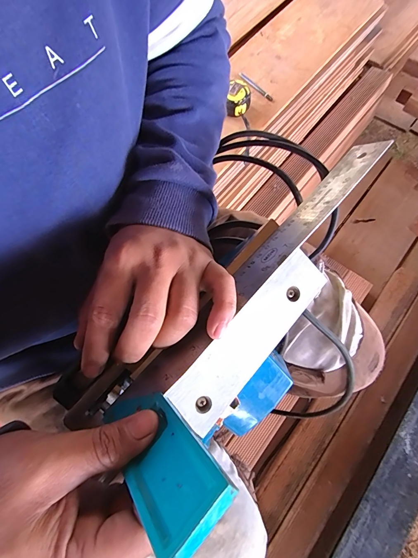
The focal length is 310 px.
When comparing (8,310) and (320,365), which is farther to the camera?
(320,365)

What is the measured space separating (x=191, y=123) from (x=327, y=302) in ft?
0.746

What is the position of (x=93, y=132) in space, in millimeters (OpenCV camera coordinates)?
(-79, -100, 213)

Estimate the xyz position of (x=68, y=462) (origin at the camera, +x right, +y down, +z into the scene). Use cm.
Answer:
(-6.7, 8.8, 15.0)

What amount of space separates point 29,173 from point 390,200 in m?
1.035

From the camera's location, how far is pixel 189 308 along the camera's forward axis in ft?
0.651

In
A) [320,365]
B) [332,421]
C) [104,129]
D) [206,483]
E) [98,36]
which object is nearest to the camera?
[206,483]

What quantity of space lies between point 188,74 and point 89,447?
12.41 inches

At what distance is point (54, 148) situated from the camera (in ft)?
0.673

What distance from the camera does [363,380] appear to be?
0.339 metres

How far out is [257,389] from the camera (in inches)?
10.37

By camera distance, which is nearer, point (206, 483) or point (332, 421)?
point (206, 483)

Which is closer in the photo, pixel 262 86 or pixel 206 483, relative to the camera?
pixel 206 483

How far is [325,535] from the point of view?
0.655 m

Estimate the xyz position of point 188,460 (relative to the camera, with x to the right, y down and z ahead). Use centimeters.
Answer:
(-1.0, 8.7, 15.0)

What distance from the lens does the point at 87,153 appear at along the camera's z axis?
0.218 meters

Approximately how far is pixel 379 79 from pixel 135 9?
42.21 inches

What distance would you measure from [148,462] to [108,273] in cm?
11.3

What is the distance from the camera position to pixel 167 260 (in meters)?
0.211

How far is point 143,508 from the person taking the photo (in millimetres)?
143

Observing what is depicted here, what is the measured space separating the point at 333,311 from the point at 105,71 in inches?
11.48

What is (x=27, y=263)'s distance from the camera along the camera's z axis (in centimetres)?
24.7

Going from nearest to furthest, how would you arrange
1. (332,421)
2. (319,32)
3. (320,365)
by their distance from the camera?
1. (320,365)
2. (332,421)
3. (319,32)
